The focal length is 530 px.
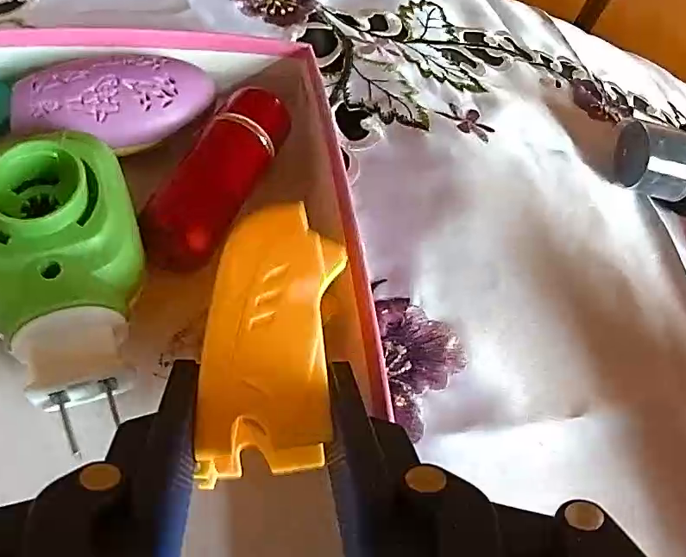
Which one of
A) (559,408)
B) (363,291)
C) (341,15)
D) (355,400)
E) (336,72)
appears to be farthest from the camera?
(341,15)

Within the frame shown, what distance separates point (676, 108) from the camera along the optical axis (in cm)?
38.3

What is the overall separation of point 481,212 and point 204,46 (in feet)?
0.426

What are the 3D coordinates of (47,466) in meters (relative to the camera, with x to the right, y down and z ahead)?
(-0.076, 0.052, 0.118)

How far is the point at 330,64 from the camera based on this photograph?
0.244 meters

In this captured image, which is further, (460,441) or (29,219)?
(460,441)

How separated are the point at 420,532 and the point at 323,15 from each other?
259 millimetres

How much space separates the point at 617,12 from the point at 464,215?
394mm

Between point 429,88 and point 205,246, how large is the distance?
15.8cm

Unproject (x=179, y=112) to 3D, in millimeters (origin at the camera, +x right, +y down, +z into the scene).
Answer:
(-53, -55, 163)

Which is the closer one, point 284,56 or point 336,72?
point 284,56

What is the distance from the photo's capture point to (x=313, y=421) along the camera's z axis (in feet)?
0.340

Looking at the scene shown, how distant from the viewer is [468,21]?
316mm

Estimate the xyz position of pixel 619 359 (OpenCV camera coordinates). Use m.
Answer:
(0.121, 0.037, 0.206)

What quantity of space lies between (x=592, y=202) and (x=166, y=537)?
0.842ft

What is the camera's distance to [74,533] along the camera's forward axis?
0.059 m

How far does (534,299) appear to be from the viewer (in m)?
0.204

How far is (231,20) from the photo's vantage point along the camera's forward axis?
0.772 feet

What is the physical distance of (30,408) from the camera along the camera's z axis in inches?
4.87

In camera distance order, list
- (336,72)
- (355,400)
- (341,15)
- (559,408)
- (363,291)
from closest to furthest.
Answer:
(355,400), (363,291), (559,408), (336,72), (341,15)

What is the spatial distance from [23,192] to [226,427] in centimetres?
8.1

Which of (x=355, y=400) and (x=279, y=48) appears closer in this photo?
(x=355, y=400)

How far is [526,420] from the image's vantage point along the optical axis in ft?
0.570
